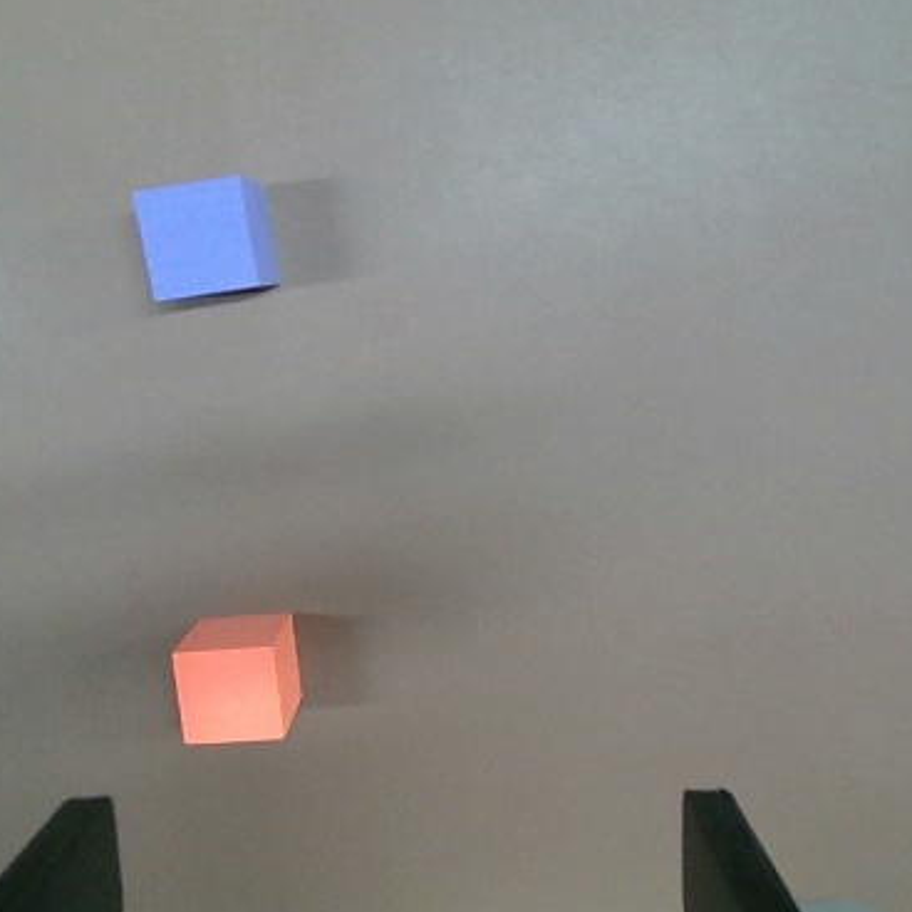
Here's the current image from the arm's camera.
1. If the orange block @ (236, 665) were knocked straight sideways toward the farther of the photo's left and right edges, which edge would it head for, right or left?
Right
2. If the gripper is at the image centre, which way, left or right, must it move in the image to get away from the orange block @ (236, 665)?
Right
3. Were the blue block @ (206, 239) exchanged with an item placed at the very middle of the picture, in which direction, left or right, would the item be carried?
Left
